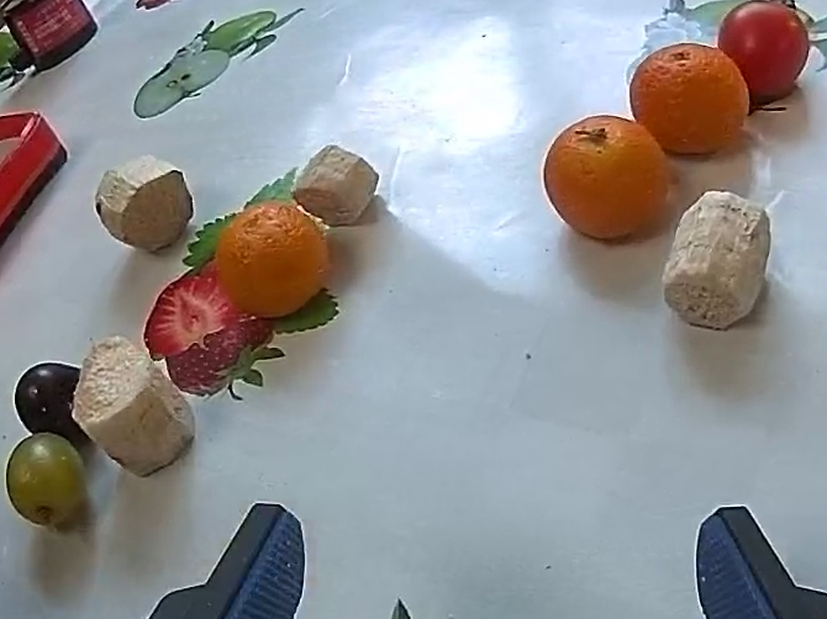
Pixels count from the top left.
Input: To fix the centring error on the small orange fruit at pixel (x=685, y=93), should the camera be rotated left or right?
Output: right
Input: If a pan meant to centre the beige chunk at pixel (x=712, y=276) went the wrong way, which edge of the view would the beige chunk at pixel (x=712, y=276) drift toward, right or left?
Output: right
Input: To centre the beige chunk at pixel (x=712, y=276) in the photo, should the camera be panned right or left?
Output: right
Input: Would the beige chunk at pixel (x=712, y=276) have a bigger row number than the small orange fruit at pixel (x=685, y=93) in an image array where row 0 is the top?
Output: yes
